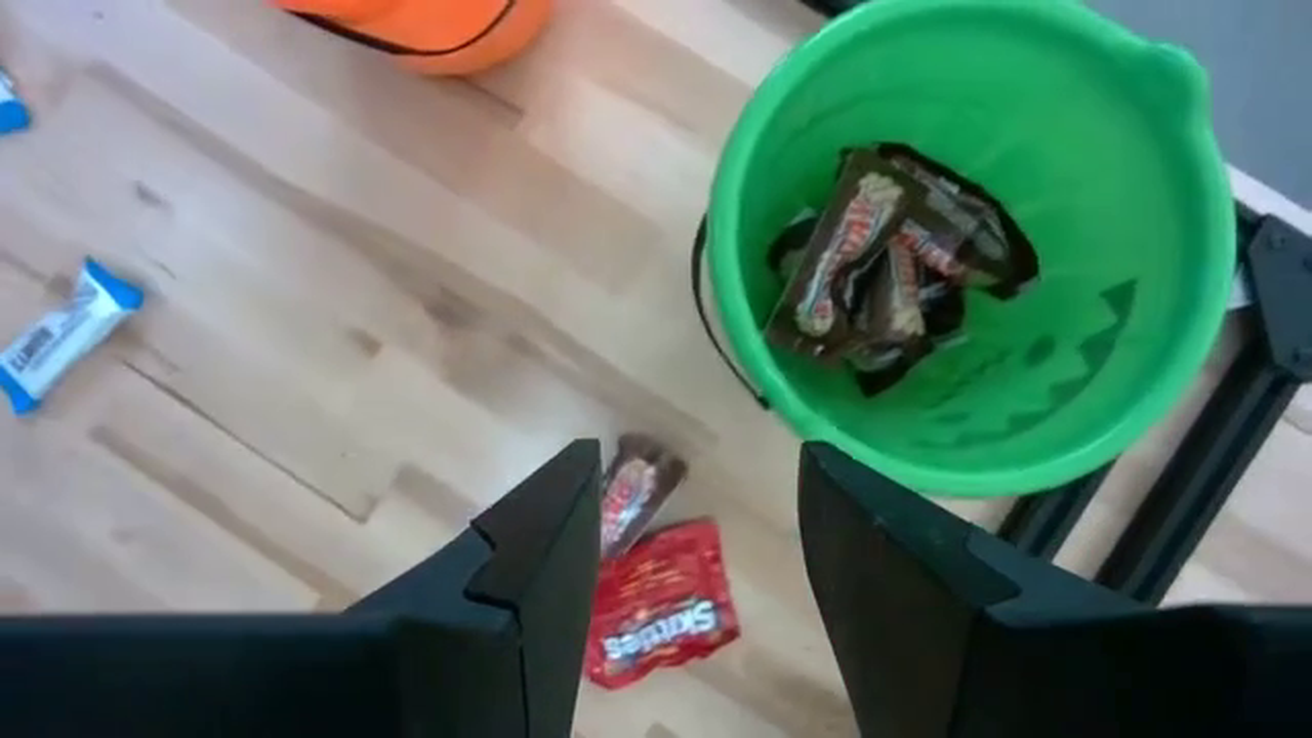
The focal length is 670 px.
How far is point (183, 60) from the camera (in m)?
0.36
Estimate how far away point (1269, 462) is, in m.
0.34
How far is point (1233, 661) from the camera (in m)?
0.04
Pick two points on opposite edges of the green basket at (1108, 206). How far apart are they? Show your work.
True span ~ 16.8 cm
Opposite edges: (708, 248), (1235, 248)
Apparent span = 1235 - 708 = 527 px
